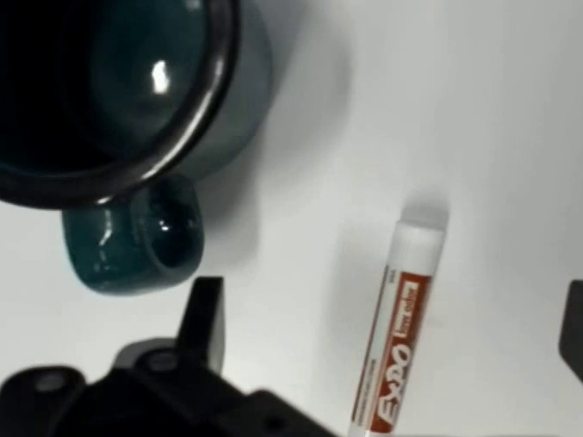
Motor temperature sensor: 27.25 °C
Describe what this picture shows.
A dark teal mug and an Expo marker with a brownish-red label are on a white surface, with black gripper parts visible at the edges.
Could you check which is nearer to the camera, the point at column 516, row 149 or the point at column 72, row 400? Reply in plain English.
The point at column 72, row 400, it seems.
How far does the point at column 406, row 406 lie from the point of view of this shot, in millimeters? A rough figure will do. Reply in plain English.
The depth is 258 mm.
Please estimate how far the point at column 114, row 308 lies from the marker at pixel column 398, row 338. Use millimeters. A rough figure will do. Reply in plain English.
Roughly 121 mm in a straight line.
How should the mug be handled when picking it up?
Grip it gently but firmly by the handle or rim and keep it upright in case there is something in it.
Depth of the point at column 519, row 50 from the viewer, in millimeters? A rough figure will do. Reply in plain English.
I'd say 242 mm.
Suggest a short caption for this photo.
Mug and marker on a white surface
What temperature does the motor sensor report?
27.25 °C
